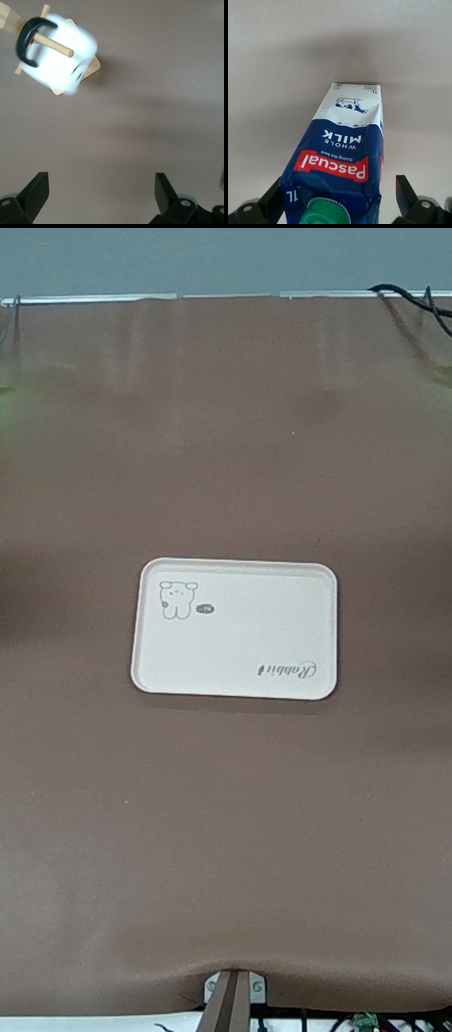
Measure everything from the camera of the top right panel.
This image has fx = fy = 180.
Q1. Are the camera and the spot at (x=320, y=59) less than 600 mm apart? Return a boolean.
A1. True

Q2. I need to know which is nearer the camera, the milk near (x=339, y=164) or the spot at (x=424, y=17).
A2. The milk near (x=339, y=164).

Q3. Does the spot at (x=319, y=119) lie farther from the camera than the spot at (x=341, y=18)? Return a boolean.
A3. False

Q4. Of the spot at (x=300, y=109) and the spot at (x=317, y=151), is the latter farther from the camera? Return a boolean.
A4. False

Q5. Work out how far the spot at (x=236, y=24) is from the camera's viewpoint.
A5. ~267 mm.

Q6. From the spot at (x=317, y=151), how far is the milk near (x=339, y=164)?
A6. ~21 mm.

